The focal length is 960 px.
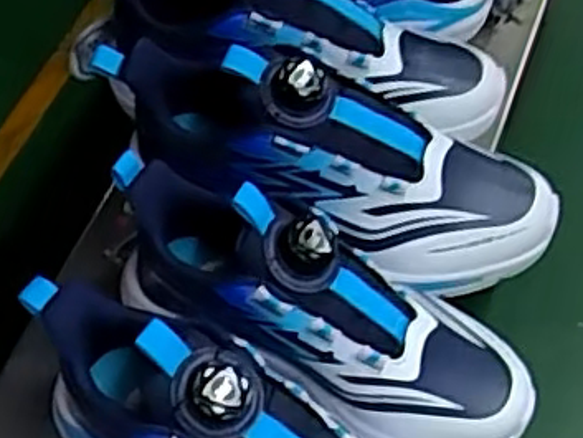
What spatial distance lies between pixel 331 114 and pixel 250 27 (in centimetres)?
8.4

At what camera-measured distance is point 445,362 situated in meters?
0.510

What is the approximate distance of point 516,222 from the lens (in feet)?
1.857

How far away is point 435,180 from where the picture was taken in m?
0.566

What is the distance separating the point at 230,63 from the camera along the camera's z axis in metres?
0.538

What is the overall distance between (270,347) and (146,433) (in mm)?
89

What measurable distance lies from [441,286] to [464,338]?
0.057 metres

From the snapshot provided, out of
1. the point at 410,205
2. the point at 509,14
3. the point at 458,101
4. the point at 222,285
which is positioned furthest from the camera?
the point at 509,14

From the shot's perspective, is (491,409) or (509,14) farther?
(509,14)

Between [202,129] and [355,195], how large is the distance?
10.1cm

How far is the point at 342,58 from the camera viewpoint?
1.973 feet

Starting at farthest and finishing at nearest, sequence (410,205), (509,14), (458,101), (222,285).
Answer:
(509,14) → (458,101) → (410,205) → (222,285)

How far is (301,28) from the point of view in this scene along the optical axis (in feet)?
1.944

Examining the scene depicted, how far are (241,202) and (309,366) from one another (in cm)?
9.5

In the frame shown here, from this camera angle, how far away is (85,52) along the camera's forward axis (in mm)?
652

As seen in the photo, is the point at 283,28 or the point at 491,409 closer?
the point at 491,409

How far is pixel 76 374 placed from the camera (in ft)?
1.585

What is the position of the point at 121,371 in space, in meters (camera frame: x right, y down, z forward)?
(-0.095, 0.085, 0.530)

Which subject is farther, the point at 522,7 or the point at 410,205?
the point at 522,7

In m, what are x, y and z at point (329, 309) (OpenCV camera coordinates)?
(0.019, 0.046, 0.493)

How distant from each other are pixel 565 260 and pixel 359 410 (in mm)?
228

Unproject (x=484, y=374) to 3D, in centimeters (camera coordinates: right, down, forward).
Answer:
(10.2, 8.2, 51.6)

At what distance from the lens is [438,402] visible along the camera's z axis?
1.649ft
